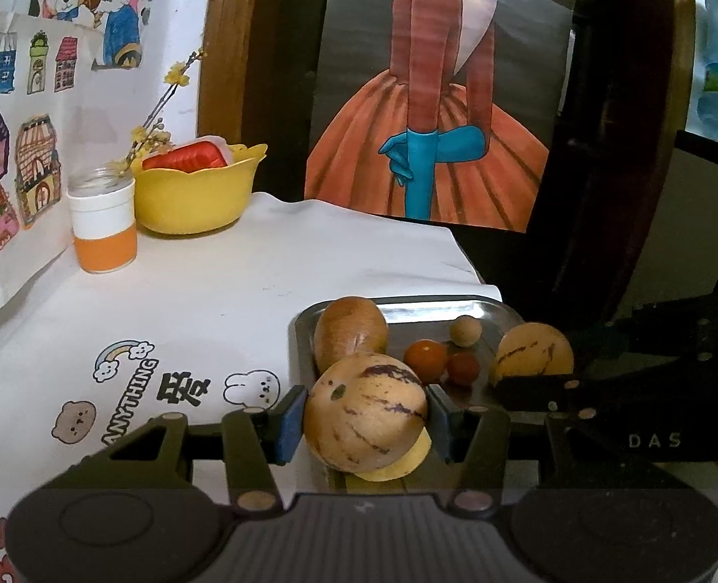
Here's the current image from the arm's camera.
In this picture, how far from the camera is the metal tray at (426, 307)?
0.34 metres from the camera.
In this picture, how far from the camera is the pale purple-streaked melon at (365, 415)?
0.13 metres from the camera.
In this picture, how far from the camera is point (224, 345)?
0.28 metres from the camera.
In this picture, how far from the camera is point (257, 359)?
0.27 metres from the camera.
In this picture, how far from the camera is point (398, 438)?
0.13 metres from the camera.
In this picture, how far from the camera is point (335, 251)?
0.46 metres from the camera.
